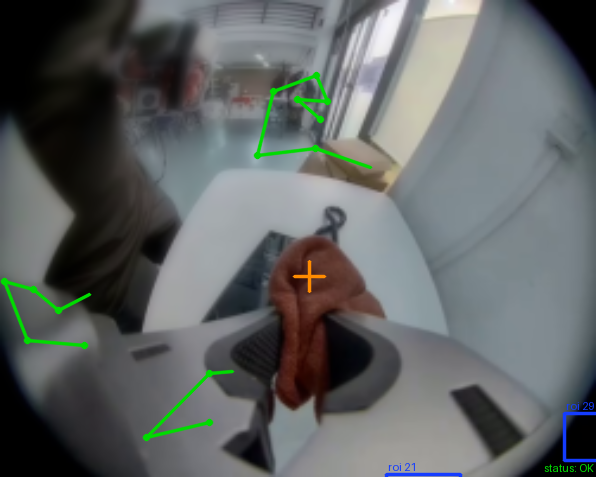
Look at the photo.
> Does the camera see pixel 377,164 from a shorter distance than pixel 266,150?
Yes.
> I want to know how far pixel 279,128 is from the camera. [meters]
I'd say 2.36 m.
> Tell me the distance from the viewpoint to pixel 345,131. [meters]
Maybe 1.47 m.
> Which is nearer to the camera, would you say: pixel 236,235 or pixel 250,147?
It's pixel 236,235.
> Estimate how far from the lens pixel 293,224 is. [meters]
0.29 m.
